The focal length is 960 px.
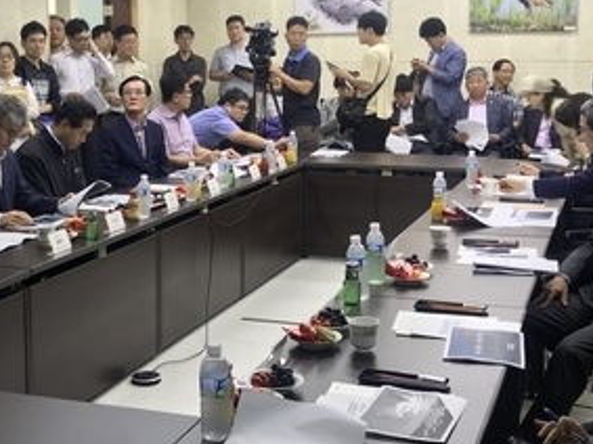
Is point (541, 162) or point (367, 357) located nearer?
point (367, 357)

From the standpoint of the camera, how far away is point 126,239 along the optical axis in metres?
4.03

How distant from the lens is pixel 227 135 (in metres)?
6.27

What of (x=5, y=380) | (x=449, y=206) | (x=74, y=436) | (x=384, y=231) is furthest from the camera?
(x=384, y=231)

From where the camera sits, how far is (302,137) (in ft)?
22.3

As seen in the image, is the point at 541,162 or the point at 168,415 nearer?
the point at 168,415

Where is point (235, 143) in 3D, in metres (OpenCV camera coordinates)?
(-0.40, -0.52, 6.30)

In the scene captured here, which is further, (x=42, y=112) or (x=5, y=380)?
(x=42, y=112)

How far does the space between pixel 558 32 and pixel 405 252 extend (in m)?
6.58

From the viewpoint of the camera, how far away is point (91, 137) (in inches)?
197

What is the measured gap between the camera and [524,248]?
3.85 m

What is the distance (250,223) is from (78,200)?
1.58 m

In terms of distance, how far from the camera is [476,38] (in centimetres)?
984

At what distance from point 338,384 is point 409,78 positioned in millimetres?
6216

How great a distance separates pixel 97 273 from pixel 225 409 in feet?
6.26

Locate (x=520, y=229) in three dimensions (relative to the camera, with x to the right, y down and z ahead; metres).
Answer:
(0.95, 0.03, 4.23)

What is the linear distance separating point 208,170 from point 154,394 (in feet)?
4.79

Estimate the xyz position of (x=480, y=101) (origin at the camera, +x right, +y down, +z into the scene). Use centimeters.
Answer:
(135, -89, 721)

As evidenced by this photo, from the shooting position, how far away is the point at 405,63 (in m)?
10.2

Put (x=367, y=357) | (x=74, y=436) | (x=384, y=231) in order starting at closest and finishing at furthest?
(x=74, y=436)
(x=367, y=357)
(x=384, y=231)

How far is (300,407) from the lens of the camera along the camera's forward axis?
195cm

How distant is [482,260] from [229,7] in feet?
24.6

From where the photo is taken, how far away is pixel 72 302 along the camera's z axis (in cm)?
355
